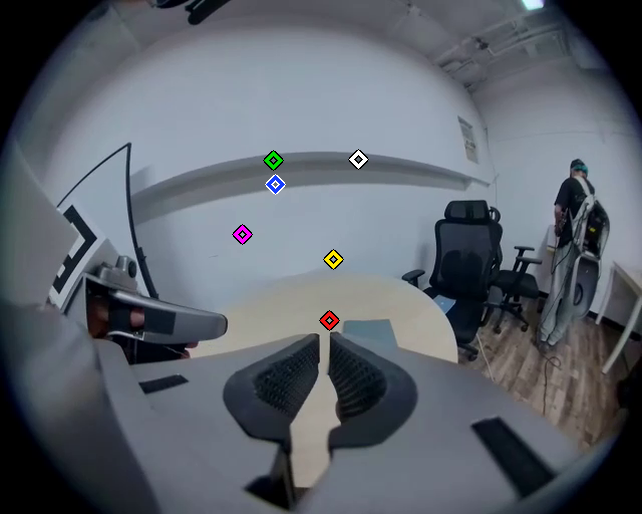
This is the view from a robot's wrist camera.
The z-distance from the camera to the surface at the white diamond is 1.104 metres.
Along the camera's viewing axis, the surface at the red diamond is 0.605 metres out.
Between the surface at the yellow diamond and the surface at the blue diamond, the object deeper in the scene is the surface at the yellow diamond.
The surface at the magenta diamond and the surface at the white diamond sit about 1.106 metres from each other.
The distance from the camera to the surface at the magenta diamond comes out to 1.066 metres.
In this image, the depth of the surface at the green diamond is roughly 0.932 metres.
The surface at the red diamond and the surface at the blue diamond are 1.010 metres apart.
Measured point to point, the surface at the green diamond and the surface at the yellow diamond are 0.908 metres apart.
